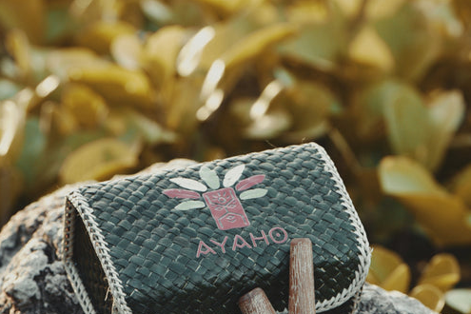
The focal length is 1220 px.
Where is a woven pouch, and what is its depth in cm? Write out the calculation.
Position in the image: (209, 245)
Edge pixels: (69, 274), (355, 214)
Span in pixels = sqrt((355 - 69)**2 + (274 - 214)**2) = 292 px
Physical span ~ 15.9 cm
Distance from the camera = focal length * physical span / span in pixels = 1220 * 15.9 / 292 = 66.4 cm
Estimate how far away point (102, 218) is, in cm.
66.0
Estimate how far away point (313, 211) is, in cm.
68.4
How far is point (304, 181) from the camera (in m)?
0.697
